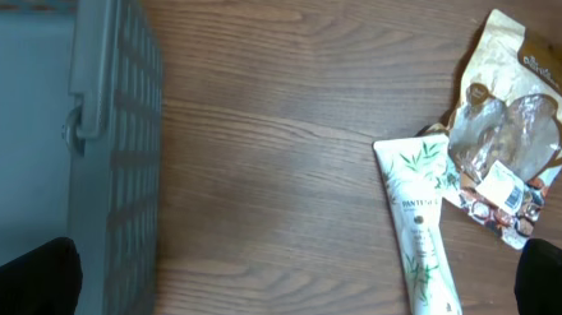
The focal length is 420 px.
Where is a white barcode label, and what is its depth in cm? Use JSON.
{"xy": [501, 186], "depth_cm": 43.4}
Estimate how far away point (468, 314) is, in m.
0.453
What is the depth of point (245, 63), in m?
0.462
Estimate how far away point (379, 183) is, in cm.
45.9
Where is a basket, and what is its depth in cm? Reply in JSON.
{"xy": [22, 61], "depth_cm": 44.0}
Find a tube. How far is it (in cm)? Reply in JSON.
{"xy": [419, 172], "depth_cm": 43.0}
